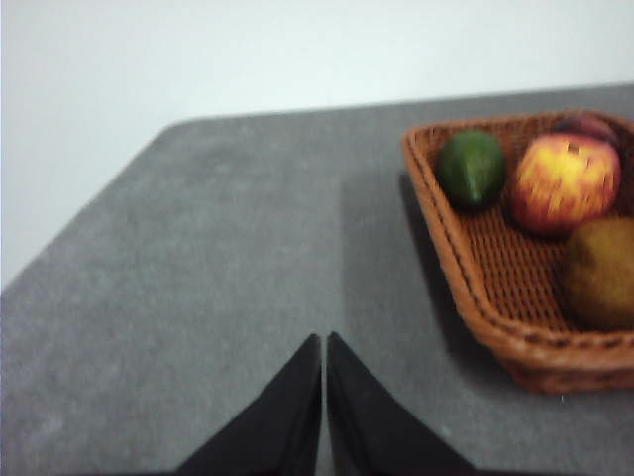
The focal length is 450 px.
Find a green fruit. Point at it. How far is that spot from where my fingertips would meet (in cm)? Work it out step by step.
Where the fingertips would meet: at (328, 346), depth ≈ 12.3 cm
Green fruit: at (473, 169), depth ≈ 35.1 cm
Ahead = object depth − fingertip depth = 35.1 − 12.3 = 22.8 cm
Right of the fingertips ≈ 11.5 cm
Down from the fingertips ≈ -8.4 cm
Total distance = √(ahead² + right² + down²) = √(22.8² + 11.5² + (-8.4)²) = 26.9 cm
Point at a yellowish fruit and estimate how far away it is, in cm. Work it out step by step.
Location: (599, 273)
Edges: (595, 220), (595, 327)
Span in pixels = 327 − 220 = 107 px
Actual span ≈ 6.1 cm
Depth = focal length × actual span / span in pixels = 450 × 6.1 / 107 = 25.7 cm
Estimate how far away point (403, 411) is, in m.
0.083
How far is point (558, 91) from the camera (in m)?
0.670
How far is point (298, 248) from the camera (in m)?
0.376
